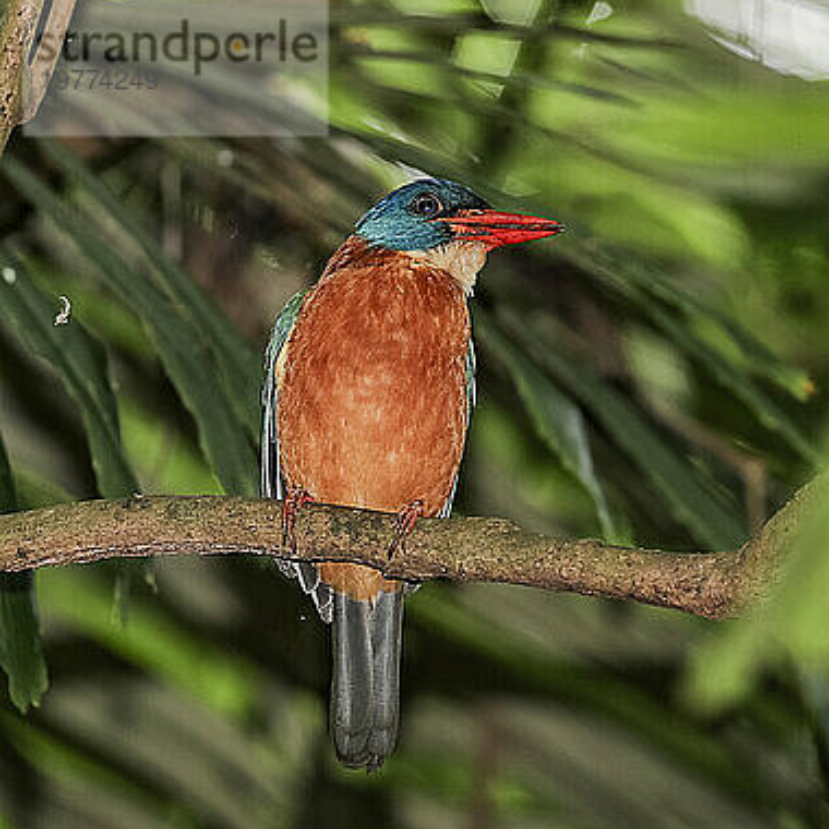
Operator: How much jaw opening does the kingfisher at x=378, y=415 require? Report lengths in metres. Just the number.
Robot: 0.065
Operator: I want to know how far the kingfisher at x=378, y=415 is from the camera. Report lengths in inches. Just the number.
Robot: 28.7
